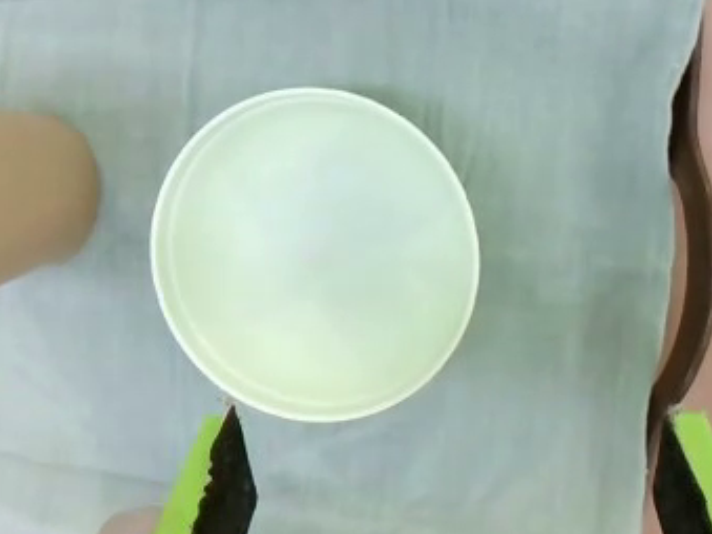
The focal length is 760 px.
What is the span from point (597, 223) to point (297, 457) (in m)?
0.159

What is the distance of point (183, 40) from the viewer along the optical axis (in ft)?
0.982

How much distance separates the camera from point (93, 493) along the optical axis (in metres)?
0.339

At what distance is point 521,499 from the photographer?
303 mm

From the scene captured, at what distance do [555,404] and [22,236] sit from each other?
0.215 meters

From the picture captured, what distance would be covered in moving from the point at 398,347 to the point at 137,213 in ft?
0.406

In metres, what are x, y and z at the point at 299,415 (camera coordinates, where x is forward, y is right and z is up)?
(0.264, -0.020, -0.052)

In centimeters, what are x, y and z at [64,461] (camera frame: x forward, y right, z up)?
(34.3, -14.1, -9.4)

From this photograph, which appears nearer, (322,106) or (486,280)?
(322,106)

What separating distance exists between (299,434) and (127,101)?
158 mm

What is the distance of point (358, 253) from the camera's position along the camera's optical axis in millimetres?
299

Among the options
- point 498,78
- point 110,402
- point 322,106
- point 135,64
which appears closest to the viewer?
point 322,106

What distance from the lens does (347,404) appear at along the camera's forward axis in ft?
0.871

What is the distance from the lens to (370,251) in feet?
0.978

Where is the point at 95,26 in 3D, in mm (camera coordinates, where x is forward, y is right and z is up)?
(305, -114, 101)

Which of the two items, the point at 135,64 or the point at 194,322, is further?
the point at 135,64

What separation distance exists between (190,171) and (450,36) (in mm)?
109

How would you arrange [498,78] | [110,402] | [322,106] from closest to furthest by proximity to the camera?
[322,106]
[498,78]
[110,402]

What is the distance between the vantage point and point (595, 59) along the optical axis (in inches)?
10.50

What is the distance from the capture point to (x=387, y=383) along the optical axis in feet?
0.870

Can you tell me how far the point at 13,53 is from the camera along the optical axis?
1.034 ft

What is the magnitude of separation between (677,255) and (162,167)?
0.688ft

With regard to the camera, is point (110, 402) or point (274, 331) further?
point (110, 402)
